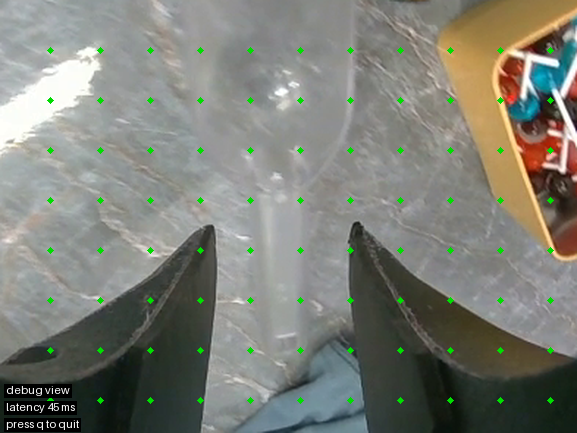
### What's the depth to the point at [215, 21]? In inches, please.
~8.9 inches

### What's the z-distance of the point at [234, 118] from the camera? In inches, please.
~9.8 inches

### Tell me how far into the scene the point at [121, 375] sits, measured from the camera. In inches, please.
~2.7 inches

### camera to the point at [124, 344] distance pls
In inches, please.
~3.2 inches

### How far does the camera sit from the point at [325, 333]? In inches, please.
~12.8 inches

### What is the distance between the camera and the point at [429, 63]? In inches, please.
~10.0 inches

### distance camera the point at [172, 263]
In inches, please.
~4.8 inches

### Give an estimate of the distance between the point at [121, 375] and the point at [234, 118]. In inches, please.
~7.5 inches

